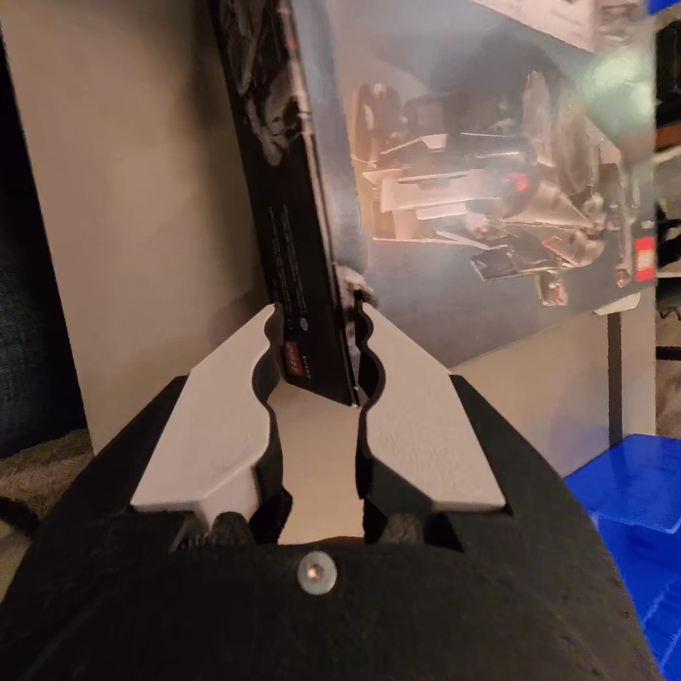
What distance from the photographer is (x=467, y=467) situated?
71mm

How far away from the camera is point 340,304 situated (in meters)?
0.145

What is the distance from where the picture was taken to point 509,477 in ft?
0.229

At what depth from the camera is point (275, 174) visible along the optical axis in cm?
15.6

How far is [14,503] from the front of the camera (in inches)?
25.19

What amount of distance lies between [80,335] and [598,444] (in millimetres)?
580

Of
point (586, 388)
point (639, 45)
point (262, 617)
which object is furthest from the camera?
point (586, 388)

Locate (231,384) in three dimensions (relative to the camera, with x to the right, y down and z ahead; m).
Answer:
(-0.030, 0.012, 0.088)

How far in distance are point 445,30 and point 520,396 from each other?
1.016 feet

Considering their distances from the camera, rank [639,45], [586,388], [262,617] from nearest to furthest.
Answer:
1. [262,617]
2. [639,45]
3. [586,388]

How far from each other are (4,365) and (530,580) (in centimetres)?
22.5

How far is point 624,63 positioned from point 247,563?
0.439m

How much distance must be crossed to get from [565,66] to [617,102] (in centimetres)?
8.6

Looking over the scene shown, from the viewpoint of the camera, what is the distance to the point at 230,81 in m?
0.172

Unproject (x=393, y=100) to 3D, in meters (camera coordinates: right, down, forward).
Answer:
(0.023, -0.111, 0.159)

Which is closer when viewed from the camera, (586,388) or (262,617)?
(262,617)

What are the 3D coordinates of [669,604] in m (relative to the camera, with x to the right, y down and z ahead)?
(0.421, 0.342, 0.466)

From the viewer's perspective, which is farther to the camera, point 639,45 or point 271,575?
point 639,45

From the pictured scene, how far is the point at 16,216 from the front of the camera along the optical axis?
0.165 m

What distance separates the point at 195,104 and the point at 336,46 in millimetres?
80

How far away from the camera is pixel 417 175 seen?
169mm

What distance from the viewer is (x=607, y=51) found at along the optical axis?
27.9 cm
